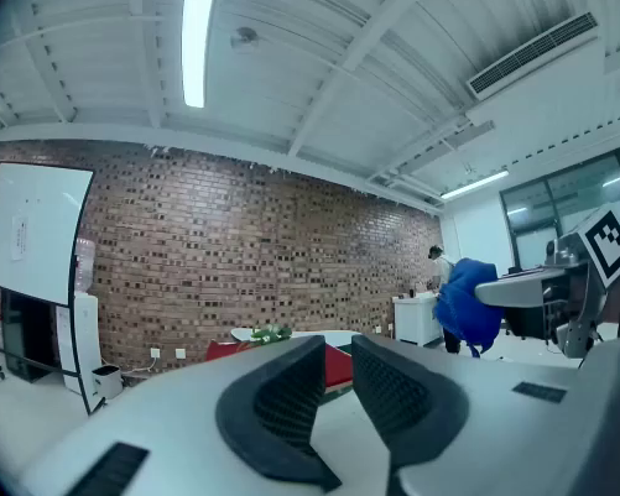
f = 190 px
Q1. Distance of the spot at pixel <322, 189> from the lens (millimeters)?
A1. 2735

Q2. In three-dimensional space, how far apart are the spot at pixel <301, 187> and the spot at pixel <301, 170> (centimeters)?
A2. 29.2

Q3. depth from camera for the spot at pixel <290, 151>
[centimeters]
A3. 258.5

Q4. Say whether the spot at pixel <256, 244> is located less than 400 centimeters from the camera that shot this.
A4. Yes.

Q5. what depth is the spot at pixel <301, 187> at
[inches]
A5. 102.6

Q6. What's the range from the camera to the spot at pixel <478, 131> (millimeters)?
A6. 1671

